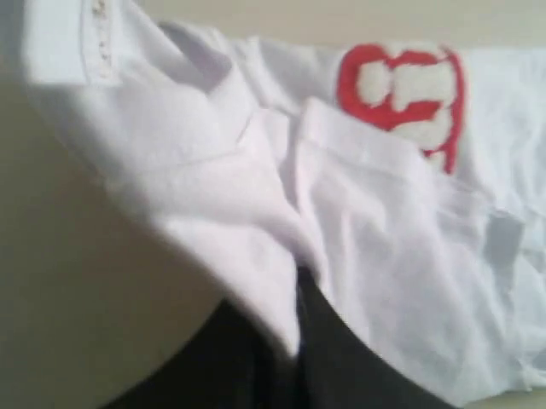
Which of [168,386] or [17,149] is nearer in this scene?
[168,386]

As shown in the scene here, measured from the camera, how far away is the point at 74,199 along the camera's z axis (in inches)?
6.91

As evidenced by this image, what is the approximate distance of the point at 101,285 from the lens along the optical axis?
0.567ft

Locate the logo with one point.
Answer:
(402,95)

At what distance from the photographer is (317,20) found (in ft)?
0.81

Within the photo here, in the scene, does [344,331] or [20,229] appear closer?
[344,331]

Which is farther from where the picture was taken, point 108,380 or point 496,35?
point 496,35

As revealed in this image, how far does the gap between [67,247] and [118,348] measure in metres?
0.05

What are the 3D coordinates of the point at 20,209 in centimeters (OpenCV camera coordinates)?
(-10.0, 0.9, 16.9)

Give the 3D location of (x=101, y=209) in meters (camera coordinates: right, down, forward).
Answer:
(-0.072, 0.010, 0.178)

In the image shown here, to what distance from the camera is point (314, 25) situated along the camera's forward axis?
24.6cm

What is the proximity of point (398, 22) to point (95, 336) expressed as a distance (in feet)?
0.82

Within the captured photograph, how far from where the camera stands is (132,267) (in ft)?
0.58

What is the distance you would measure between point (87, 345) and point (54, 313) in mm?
18

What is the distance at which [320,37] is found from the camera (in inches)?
9.67

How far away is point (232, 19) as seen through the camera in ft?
0.73

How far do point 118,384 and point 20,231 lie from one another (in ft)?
0.24

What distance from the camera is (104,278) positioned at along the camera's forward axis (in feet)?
0.57
